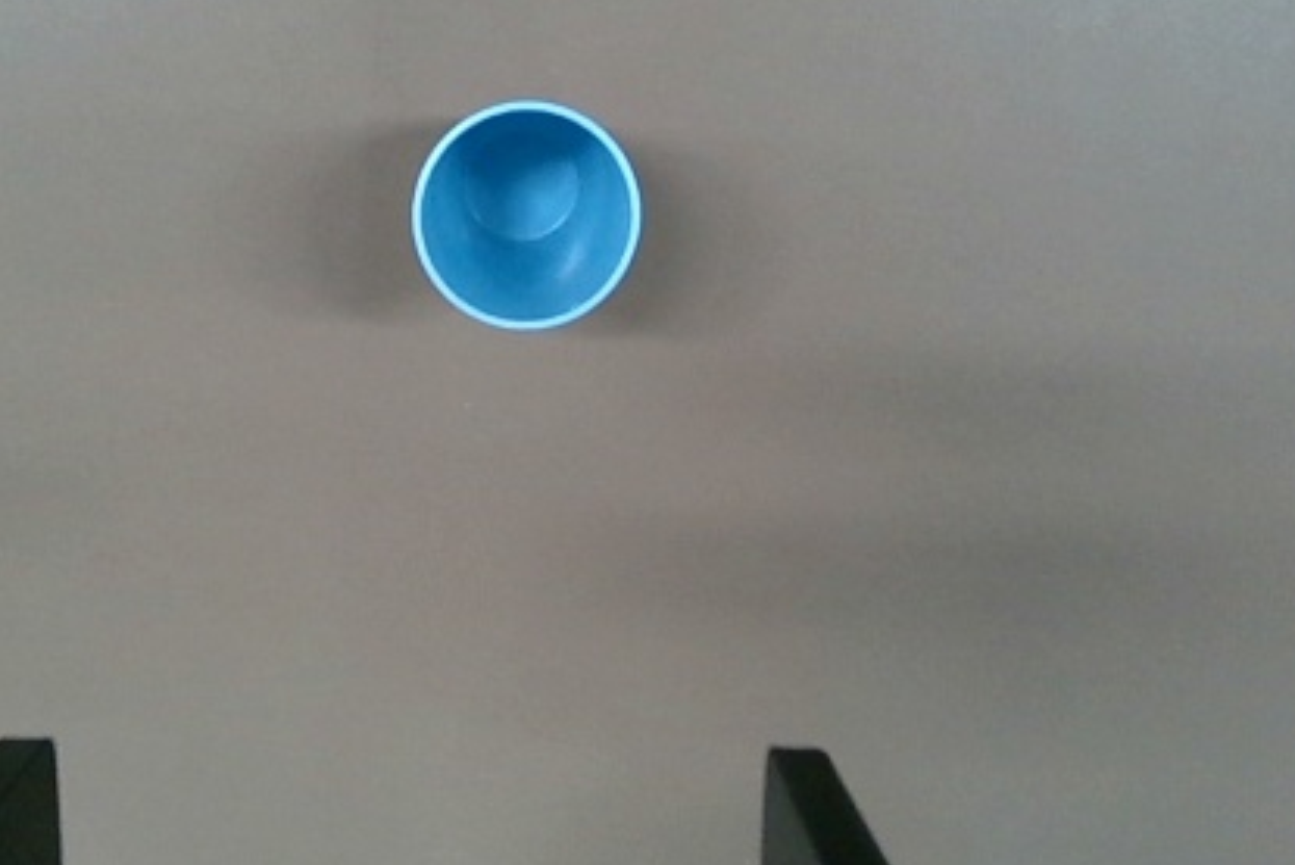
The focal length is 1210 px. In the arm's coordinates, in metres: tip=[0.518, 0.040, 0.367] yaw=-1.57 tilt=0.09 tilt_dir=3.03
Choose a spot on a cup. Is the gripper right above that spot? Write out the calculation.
Cup: at (525, 210)
Spot straight below the gripper: (475, 298)
Error right in the picture ≈ 0.021 m
Error up in the picture ≈ 0.038 m
Picture right, in the arm's axes = (cos(yaw), sin(yaw)) = (cos(-1.57), sin(-1.57)) = (0.001, -1.000)
Picture up, in the arm's axes = (-sin(yaw), cos(yaw)) = (1.000, 0.001)
Move = error right × picture right + error up × picture up = 0.021 × (0.001, -1.000) + 0.038 × (1.000, 0.001) = (0.038, -0.021) m
New position = tip + move = (0.518, 0.040) + (0.038, -0.021) = (0.556, 0.019) m
Length of the move = √(0.038² + (-0.021)²) = 0.043 m
Lined up (within 0.02 m)? 0.043 ≥ 0.02, so no
